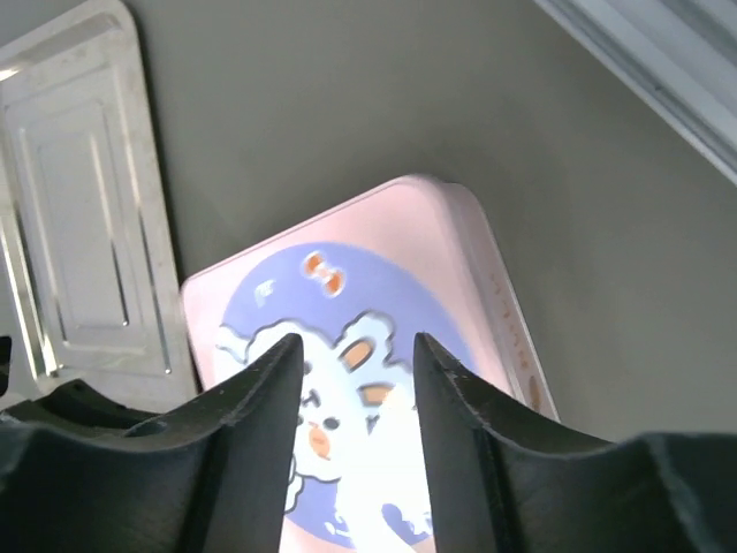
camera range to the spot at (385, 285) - 21.4cm
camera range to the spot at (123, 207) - 38.2cm
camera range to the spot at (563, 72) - 21.7cm
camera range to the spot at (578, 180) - 22.3cm
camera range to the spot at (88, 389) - 30.3cm
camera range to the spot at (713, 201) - 20.0cm
